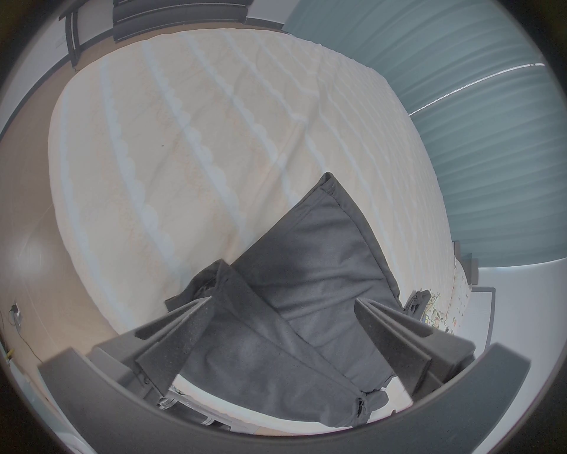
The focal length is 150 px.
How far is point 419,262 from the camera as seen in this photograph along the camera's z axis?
1.215 ft

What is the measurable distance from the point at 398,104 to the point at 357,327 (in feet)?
3.53

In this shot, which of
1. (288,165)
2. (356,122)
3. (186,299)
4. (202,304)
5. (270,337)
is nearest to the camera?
(202,304)

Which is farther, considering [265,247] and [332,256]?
[332,256]

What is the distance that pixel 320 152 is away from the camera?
0.22 meters

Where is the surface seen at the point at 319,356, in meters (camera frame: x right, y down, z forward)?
(0.049, 0.172, 0.164)

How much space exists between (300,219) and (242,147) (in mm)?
110

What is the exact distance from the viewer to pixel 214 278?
12.7cm

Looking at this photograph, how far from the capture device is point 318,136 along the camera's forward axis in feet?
0.73

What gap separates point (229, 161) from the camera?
0.16 meters

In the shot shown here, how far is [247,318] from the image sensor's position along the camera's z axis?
133 millimetres

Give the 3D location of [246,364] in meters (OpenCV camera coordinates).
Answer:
(-0.036, 0.137, 0.119)

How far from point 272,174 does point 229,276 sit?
12.0 cm

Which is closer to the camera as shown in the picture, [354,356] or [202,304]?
[202,304]

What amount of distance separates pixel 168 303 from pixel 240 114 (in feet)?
0.75

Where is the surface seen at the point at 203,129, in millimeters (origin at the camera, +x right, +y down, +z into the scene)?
(-90, -112, 145)

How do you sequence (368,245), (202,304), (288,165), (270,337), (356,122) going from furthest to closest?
(356,122)
(368,245)
(288,165)
(270,337)
(202,304)

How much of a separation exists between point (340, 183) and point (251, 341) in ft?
0.79

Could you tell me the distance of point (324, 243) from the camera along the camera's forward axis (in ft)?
0.62

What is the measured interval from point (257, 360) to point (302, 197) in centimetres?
19.2

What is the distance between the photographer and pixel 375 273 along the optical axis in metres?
0.24

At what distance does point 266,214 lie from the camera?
16.6 cm

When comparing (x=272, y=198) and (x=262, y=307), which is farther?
(x=272, y=198)
